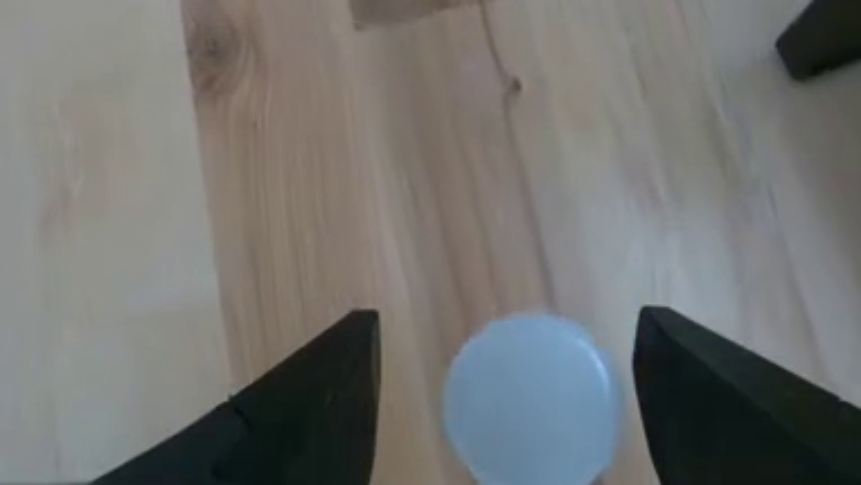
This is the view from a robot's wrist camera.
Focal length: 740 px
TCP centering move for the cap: right 3mm; down 7mm
